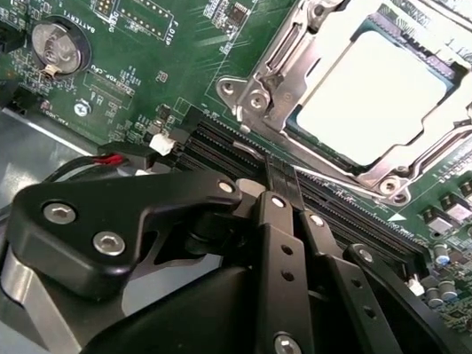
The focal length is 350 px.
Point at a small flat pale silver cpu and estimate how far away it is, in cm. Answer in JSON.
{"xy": [371, 98], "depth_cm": 12.8}
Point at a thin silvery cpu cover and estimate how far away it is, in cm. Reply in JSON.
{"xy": [316, 44], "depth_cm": 12.0}
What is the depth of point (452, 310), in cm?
21.3
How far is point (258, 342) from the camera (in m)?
0.064
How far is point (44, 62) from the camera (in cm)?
14.3
